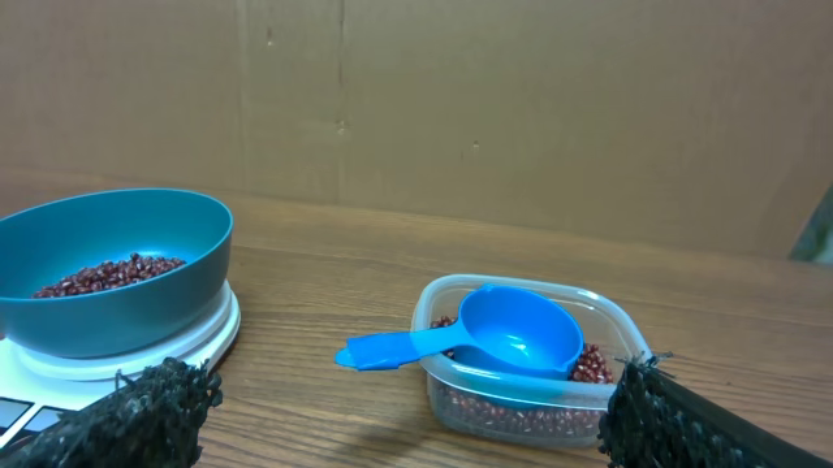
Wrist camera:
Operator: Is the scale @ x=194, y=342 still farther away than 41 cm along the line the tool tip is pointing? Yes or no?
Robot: No
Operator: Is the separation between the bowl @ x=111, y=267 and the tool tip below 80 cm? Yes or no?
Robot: Yes
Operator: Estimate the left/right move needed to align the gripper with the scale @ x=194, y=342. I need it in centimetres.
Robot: 16.0 cm to the left
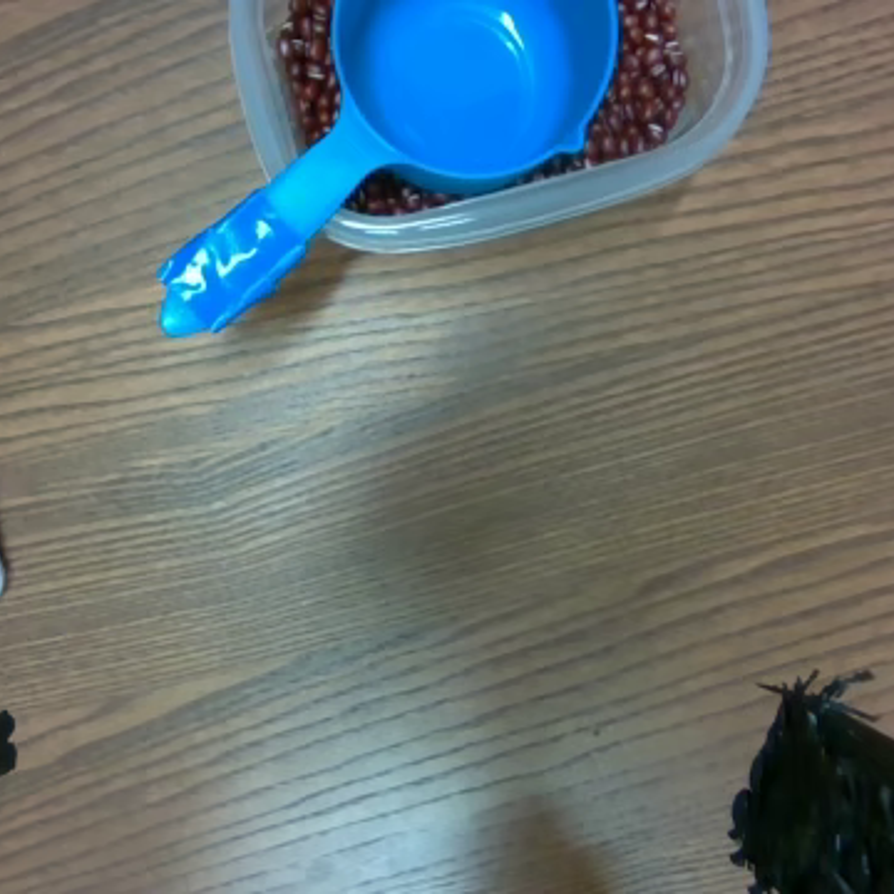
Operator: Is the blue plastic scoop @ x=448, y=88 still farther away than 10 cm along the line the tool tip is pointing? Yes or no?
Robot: Yes
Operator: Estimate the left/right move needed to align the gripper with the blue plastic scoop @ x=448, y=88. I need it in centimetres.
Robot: 2.2 cm to the right
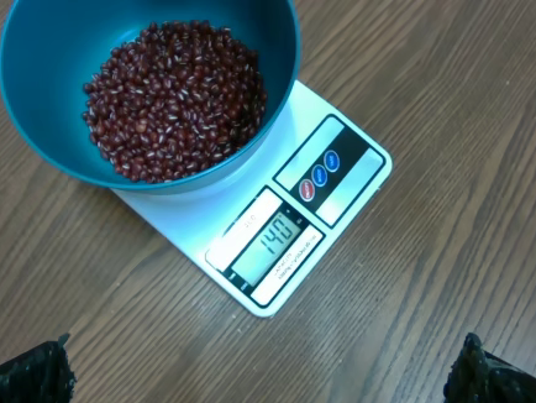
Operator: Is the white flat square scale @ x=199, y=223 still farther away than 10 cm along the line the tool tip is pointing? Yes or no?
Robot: Yes
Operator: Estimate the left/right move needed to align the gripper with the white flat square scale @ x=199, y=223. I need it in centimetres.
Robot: 4.7 cm to the left
